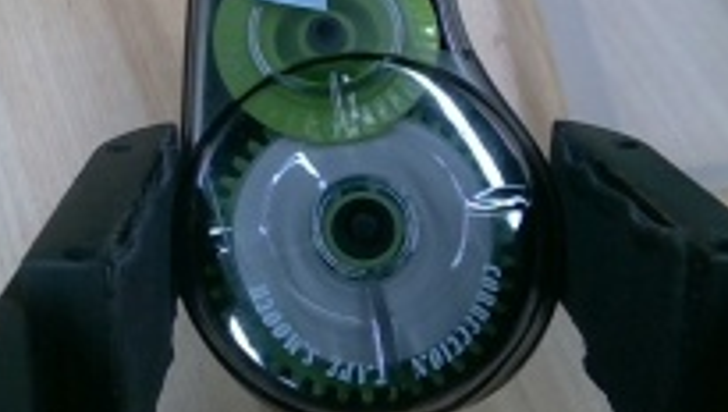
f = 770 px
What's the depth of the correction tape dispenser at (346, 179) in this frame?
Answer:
90 millimeters
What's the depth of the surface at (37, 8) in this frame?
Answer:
162 millimeters
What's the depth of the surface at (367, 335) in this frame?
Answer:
88 millimeters
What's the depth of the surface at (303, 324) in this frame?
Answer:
88 millimeters
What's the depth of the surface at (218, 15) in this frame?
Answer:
94 millimeters
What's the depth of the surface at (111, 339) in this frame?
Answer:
69 millimeters
